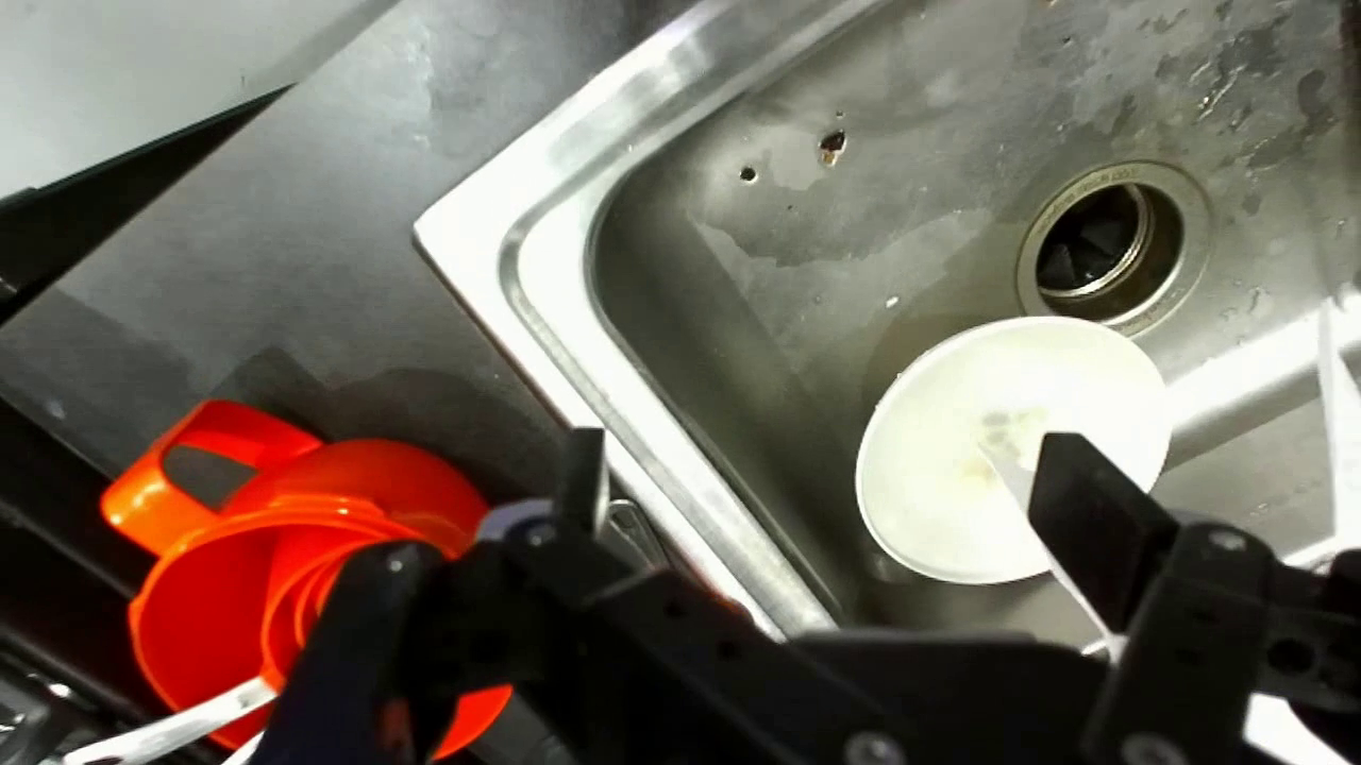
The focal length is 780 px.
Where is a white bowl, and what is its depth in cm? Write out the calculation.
Pixel: (1032, 375)
Edge pixels: (881, 545), (1133, 343)
Size in pixels = √((1133 - 881)² + (545 - 343)²) = 323 px
True size ≈ 17.5 cm
Distance from the camera = focal length · true size / size in pixels = 780 · 17.5 / 323 = 42.3 cm
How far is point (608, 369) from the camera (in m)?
0.330
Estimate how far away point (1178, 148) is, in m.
0.435
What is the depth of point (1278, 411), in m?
0.477
